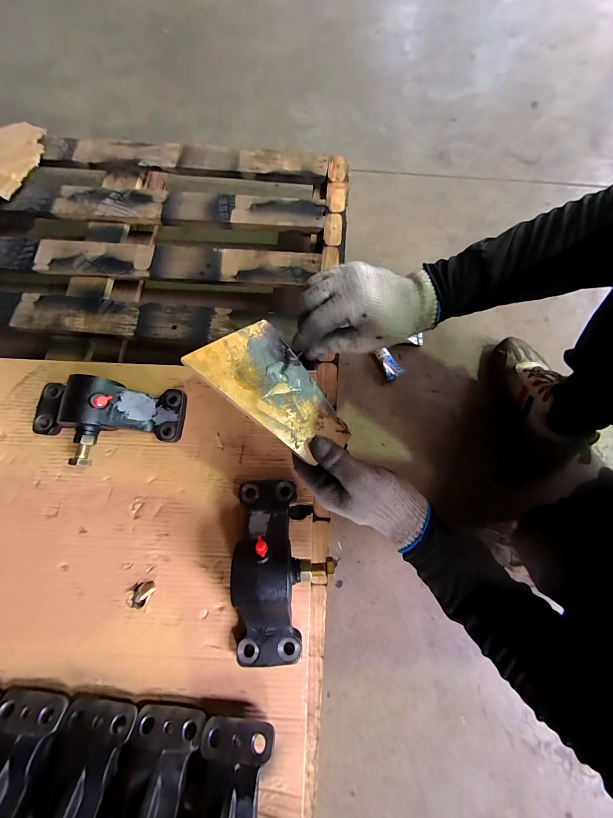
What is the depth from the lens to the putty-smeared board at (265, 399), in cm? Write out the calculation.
Edge pixels: (216, 340), (346, 446)
True size across the line of sight ≈ 18.9 cm
Apparent size = sqrt((346 - 216)^2 + (446 - 340)^2) = 168 px
Focal length ≈ 290 px
Distance from the camera = focal length * true size / apparent size = 290 * 18.9 / 168 = 32.6 cm
